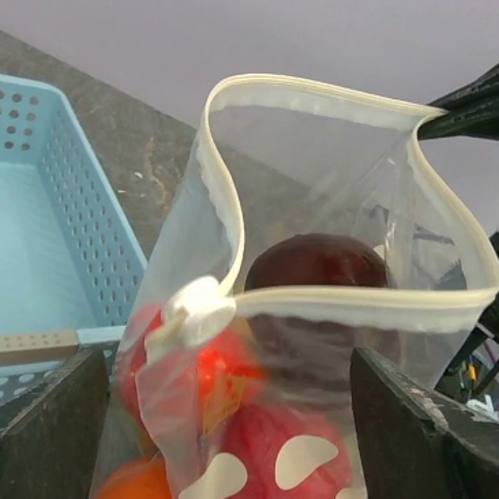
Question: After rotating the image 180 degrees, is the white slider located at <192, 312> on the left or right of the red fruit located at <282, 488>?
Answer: right

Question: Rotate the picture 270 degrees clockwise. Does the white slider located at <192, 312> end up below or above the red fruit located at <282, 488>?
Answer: below

